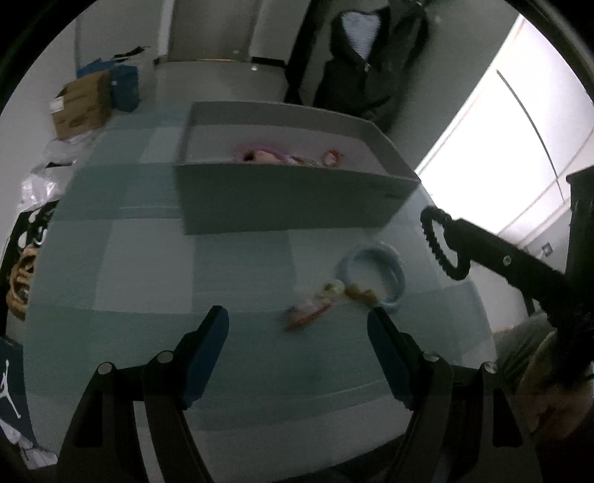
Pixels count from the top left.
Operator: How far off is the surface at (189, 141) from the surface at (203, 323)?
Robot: 15.1 centimetres
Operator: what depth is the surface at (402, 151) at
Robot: 44.9 centimetres
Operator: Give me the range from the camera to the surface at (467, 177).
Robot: 43.7 centimetres
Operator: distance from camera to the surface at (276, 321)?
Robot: 13.6 centimetres
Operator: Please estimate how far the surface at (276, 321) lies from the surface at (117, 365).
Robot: 10.5 centimetres
